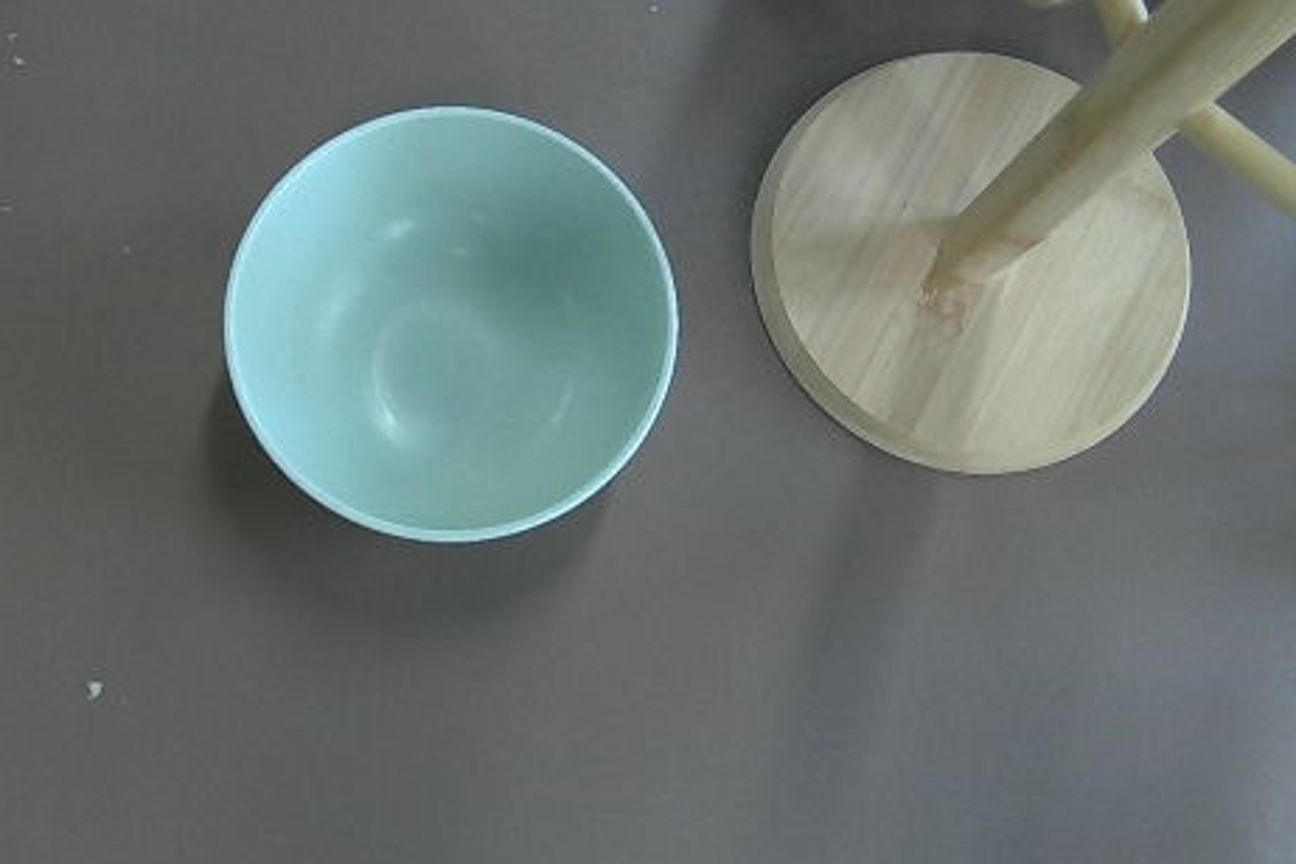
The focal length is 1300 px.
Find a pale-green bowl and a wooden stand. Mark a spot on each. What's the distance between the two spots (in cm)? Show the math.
Pale-green bowl: pixel (450, 307), depth ≈ 43.1 cm
Wooden stand: pixel (974, 262), depth ≈ 42.3 cm
Offset across the image ≈ 17.2 cm
Depth offset = 43.1 - 42.3 = 0.8 cm
Total distance = sqrt(offset across the image^2 + depth offset^2) = sqrt(17.2^2 + 0.8^2) = 17.2 cm
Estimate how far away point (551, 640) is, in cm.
42.1
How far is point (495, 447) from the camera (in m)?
0.421
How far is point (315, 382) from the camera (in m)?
0.412
